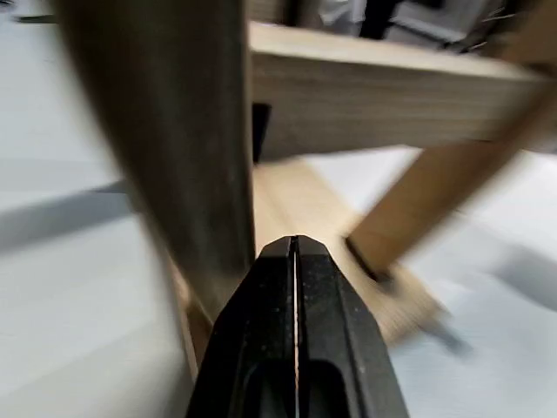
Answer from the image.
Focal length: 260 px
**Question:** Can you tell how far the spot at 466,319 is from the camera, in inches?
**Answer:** Approx. 7.1in

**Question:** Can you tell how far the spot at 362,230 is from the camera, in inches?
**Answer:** Approx. 6.9in

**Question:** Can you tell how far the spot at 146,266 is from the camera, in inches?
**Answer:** Approx. 6.2in

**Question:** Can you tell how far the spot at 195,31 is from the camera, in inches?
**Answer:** Approx. 1.6in

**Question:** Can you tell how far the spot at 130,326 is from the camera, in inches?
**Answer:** Approx. 5.2in

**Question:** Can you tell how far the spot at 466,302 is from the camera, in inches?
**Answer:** Approx. 7.5in

